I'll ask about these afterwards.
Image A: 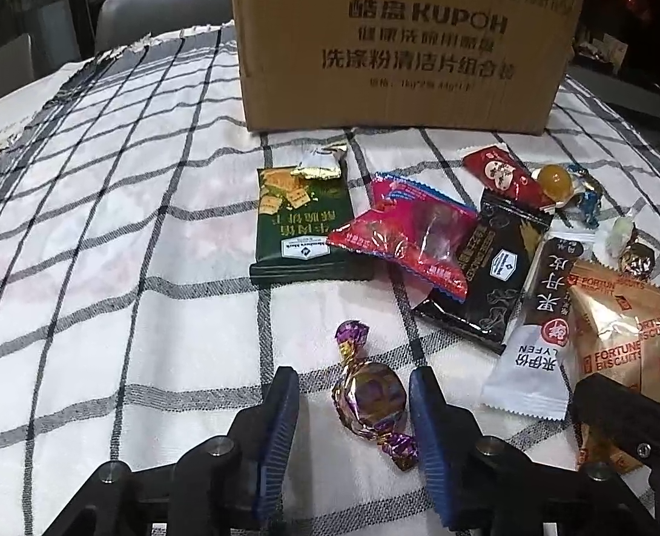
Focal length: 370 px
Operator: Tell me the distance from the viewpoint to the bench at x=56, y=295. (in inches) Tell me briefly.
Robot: Roughly 6.3 inches.
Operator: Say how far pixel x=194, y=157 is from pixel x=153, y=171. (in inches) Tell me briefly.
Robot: ~1.2 inches
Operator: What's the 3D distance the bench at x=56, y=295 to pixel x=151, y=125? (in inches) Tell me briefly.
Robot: They're about 6.9 inches apart.
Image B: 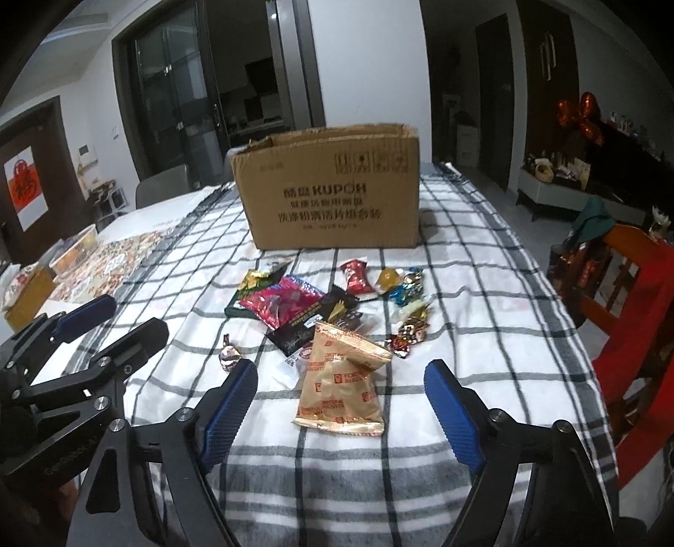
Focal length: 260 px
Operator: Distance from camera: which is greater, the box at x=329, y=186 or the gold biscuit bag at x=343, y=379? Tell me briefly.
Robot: The box.
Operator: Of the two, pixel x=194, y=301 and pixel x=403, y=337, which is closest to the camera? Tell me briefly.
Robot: Pixel x=403, y=337, by the look of it.
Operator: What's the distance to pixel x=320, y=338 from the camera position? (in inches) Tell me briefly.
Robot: It's roughly 7.9 inches from the lens.
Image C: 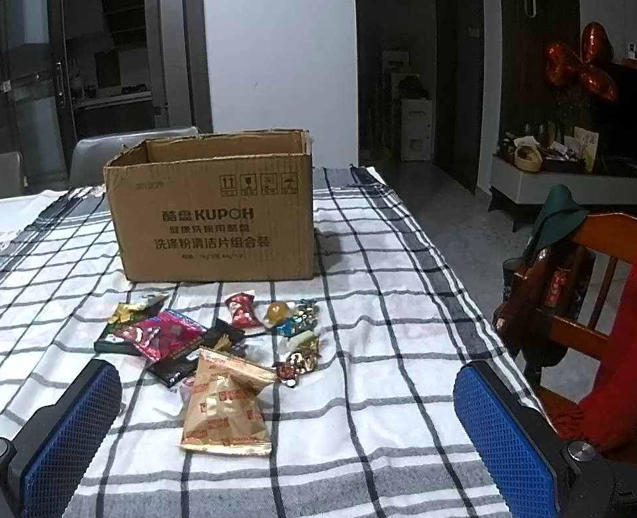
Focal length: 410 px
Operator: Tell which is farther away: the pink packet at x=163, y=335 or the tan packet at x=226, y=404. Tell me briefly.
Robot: It's the pink packet.
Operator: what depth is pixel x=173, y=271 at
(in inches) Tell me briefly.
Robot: It's about 18.2 inches away.
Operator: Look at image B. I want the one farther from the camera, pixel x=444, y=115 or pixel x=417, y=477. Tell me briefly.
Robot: The more distant is pixel x=444, y=115.
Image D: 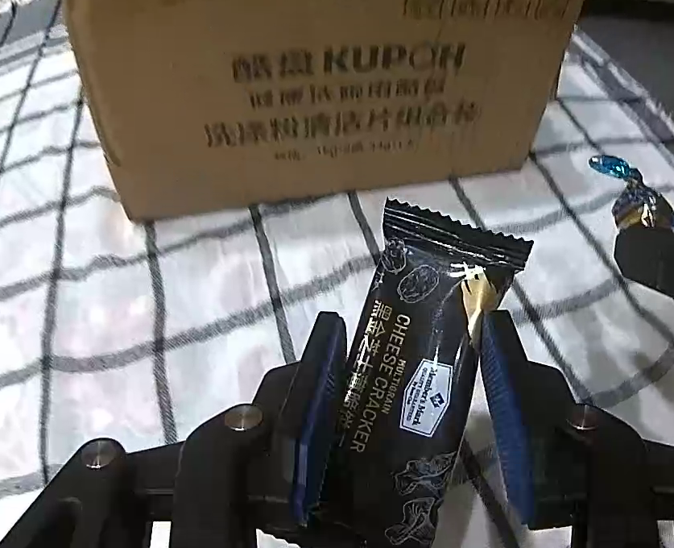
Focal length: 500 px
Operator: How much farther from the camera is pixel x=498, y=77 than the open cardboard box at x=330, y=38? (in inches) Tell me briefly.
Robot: Just about 1.3 inches.
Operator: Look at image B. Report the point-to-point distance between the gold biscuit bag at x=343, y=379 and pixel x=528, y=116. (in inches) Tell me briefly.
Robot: Straight line: 104.8 inches.
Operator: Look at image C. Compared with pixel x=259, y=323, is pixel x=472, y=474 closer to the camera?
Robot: yes
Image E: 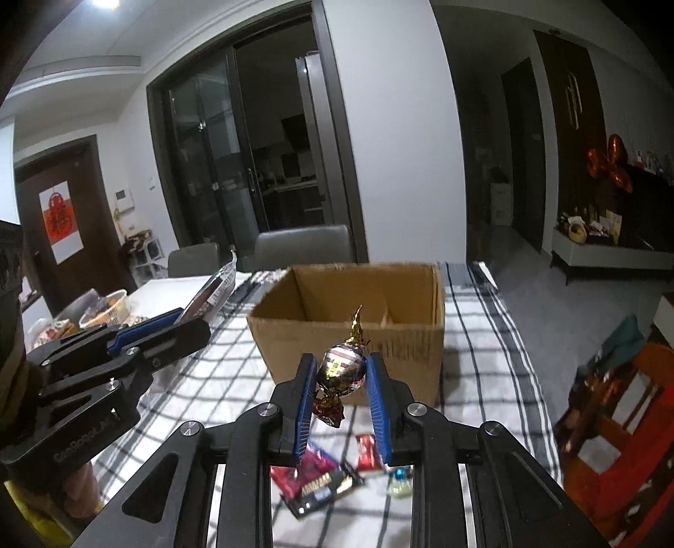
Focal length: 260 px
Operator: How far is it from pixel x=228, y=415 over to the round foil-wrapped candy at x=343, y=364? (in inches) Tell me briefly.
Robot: I'd say 13.3 inches.
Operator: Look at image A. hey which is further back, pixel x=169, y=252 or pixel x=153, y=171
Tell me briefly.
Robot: Pixel x=153, y=171 is the farther one.
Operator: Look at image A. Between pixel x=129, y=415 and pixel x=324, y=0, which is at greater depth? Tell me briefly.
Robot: Pixel x=324, y=0, it's more distant.
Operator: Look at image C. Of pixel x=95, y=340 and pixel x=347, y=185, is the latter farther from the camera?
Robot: yes
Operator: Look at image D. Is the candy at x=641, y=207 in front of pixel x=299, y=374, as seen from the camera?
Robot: no
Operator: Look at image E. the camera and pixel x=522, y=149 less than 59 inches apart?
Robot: no
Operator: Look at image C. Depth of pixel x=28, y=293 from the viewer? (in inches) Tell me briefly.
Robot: I'd estimate 17.5 inches.
